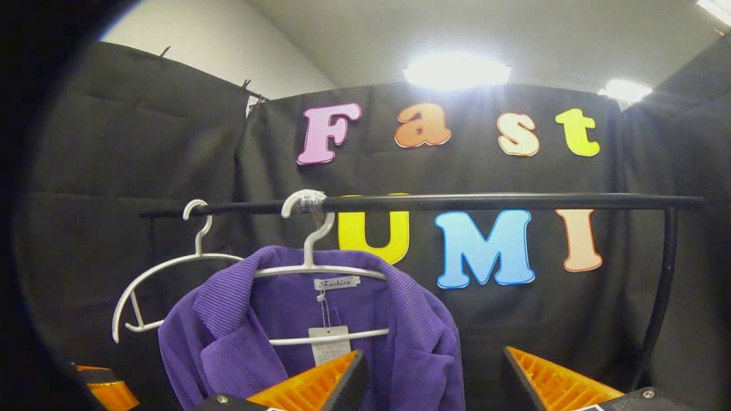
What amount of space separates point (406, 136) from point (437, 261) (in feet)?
1.96

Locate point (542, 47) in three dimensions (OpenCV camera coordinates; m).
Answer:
(1.611, -1.912, 1.892)

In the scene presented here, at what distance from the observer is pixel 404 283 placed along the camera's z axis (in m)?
0.32

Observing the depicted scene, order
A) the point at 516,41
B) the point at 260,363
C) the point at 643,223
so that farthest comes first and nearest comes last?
the point at 516,41, the point at 643,223, the point at 260,363

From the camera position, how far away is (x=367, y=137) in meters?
1.17

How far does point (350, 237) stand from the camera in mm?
1083

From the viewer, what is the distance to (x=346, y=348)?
12.31 inches

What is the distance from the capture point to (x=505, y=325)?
81.5cm

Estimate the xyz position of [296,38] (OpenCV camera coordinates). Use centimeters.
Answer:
(-81.2, -184.0, 217.1)

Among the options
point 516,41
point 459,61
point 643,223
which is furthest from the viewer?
point 459,61

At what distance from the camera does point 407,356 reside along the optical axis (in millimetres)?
297

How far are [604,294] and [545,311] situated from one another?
0.28 meters

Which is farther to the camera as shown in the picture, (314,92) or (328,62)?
(328,62)

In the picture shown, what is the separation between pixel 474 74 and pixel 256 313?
10.974 ft

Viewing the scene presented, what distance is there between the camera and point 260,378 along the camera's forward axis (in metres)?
0.23

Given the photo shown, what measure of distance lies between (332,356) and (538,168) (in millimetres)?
1029

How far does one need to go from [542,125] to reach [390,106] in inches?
26.89

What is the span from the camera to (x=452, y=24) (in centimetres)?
190.6

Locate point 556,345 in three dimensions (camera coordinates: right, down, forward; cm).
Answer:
(71.1, 62.5, 73.2)

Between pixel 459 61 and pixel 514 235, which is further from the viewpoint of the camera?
pixel 459 61

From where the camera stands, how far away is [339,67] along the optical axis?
276.4cm

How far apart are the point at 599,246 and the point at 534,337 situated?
1.643 feet
